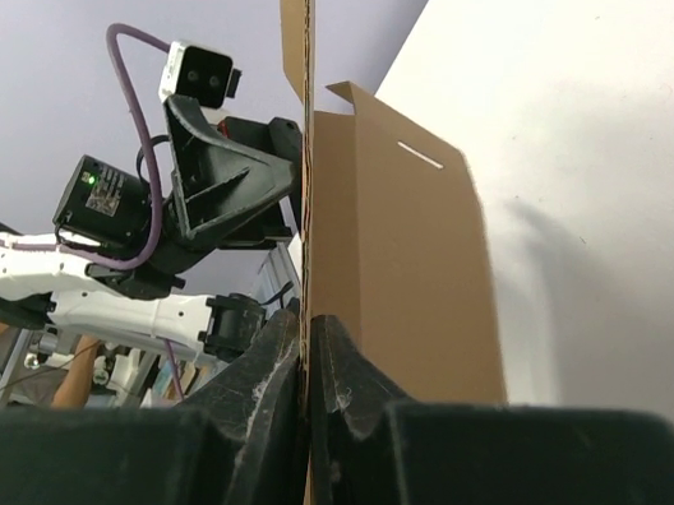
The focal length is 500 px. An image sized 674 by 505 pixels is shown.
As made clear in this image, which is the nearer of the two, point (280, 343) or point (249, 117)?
point (280, 343)

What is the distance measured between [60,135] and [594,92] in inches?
29.30

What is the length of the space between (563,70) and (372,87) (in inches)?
16.97

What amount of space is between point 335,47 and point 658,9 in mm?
503

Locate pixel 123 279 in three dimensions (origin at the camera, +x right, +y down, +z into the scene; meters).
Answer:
(-0.187, 0.024, 0.429)

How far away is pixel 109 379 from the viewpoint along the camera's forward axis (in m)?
1.57

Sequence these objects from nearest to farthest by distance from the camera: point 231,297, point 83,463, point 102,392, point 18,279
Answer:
1. point 83,463
2. point 18,279
3. point 231,297
4. point 102,392

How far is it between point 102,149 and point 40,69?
14.4cm

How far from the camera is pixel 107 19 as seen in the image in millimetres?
717

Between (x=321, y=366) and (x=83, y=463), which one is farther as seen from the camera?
(x=321, y=366)

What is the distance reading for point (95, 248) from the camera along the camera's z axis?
1.348ft

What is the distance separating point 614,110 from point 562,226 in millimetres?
102

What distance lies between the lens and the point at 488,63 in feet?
1.91

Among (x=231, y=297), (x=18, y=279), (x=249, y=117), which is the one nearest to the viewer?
(x=18, y=279)

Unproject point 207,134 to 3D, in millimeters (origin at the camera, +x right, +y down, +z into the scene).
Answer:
(-79, -72, 303)

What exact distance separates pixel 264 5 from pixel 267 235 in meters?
0.56

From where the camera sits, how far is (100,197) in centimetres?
36.3

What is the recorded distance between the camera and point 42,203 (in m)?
0.82

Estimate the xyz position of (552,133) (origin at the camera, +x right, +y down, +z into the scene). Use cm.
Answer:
(19.5, -10.9, 46.3)

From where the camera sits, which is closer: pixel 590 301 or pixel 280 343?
pixel 280 343

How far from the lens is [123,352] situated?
5.221ft

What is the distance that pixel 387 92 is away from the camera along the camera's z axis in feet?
2.56

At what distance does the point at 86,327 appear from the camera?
24.18 inches
